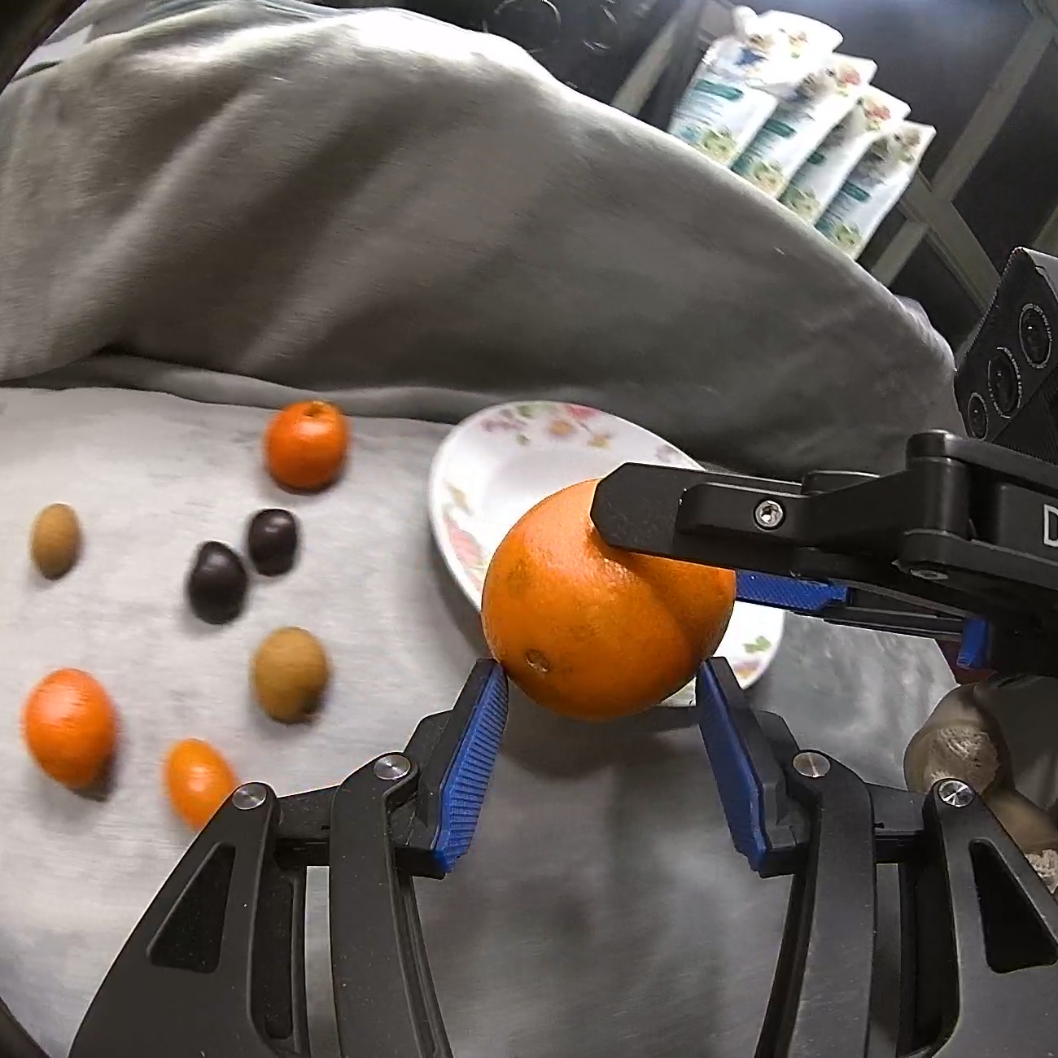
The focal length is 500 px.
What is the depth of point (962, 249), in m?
1.069
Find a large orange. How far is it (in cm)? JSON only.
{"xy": [596, 630], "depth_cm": 10.6}
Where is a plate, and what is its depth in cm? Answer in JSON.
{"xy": [506, 456], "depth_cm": 24.3}
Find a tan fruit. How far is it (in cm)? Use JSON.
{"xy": [289, 666], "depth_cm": 12.7}
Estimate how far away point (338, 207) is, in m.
0.170
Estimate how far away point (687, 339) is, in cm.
29.0
